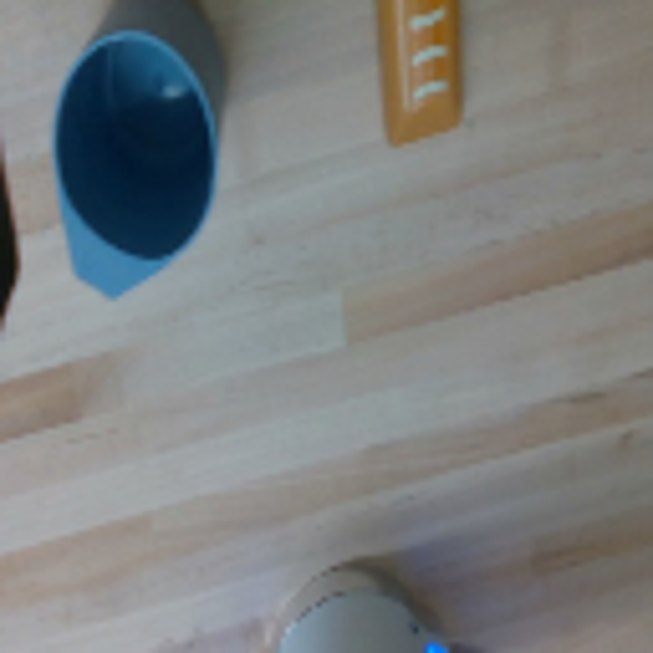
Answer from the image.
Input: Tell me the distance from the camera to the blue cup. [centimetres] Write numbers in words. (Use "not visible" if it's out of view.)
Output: forty centimetres
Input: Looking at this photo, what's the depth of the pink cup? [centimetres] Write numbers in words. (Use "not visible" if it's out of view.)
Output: not visible
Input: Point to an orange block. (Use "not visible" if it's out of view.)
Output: column 425, row 63
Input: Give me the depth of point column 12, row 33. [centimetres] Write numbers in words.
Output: thirty-seven centimetres
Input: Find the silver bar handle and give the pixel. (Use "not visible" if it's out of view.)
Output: not visible
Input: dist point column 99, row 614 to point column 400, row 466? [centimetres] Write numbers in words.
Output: twenty-seven centimetres
